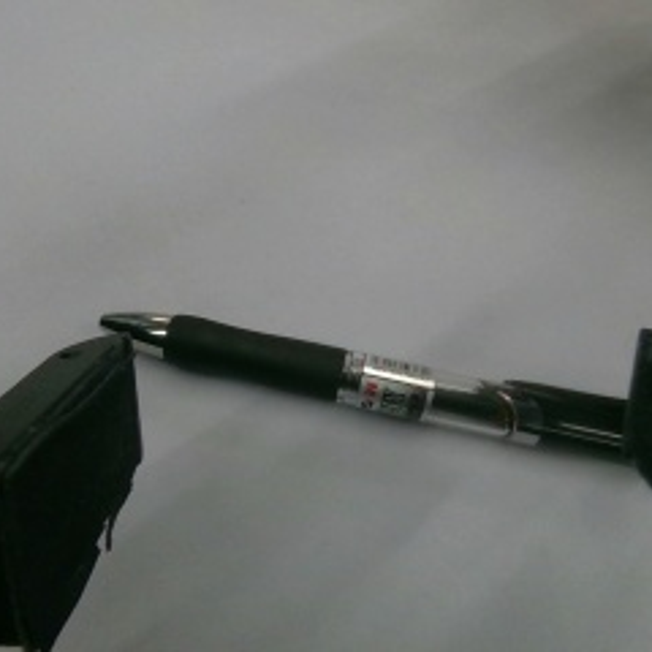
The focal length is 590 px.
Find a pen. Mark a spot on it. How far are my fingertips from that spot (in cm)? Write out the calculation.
Where the fingertips would meet: at (374, 360), depth ≈ 11.2 cm
Pen: at (517, 411), depth ≈ 12.5 cm
Forward = object depth - fingertip depth = 12.5 - 11.2 = 1.3 cm
Right of the fingertips ≈ 3.2 cm
Down from the fingertips ≈ 1.2 cm
Distance = √(forward² + right² + down²) = √(1.3² + 3.2² + 1.2²) = 3.7 cm
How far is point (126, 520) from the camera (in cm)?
11.5
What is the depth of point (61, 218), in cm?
14.8
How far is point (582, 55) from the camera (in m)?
0.195
